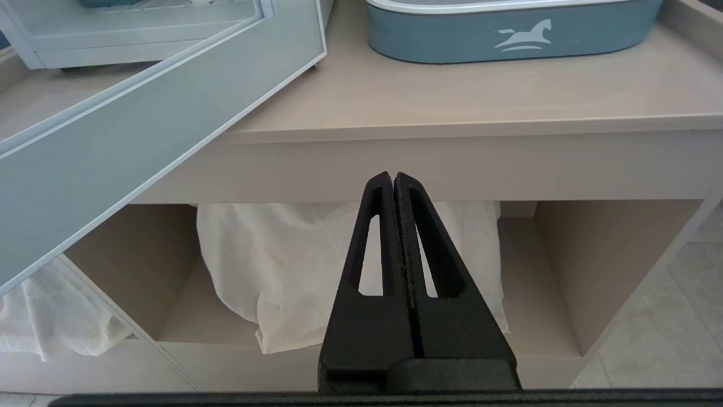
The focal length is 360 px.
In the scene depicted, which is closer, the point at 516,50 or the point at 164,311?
the point at 516,50

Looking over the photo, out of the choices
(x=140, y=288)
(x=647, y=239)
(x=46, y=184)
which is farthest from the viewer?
(x=140, y=288)

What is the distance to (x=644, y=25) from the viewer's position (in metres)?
0.385

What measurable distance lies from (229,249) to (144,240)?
0.208 metres

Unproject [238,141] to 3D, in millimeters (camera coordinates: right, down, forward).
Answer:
(-119, -59, 355)

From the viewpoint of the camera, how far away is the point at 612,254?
1.811 ft

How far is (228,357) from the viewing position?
2.503 ft

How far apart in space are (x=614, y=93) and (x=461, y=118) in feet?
0.486

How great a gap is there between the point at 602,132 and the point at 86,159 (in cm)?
39.3

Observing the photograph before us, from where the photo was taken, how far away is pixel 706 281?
3.793 feet

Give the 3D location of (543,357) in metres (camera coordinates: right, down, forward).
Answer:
(0.333, 0.284, 0.662)

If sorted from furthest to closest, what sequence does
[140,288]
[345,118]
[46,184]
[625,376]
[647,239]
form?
[625,376] → [140,288] → [647,239] → [345,118] → [46,184]

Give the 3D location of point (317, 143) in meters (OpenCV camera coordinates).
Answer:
(-0.042, -0.057, 0.349)

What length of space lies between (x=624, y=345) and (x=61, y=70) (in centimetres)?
142.5

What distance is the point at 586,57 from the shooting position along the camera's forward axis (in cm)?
39.0

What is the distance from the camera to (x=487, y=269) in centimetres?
64.7

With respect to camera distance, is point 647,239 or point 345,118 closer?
point 345,118

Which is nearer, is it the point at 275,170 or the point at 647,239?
the point at 275,170

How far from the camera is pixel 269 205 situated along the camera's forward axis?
1.873ft

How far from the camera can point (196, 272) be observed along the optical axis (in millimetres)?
847

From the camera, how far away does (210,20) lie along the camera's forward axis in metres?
0.421

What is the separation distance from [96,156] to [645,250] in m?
0.598

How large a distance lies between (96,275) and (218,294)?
0.654 feet
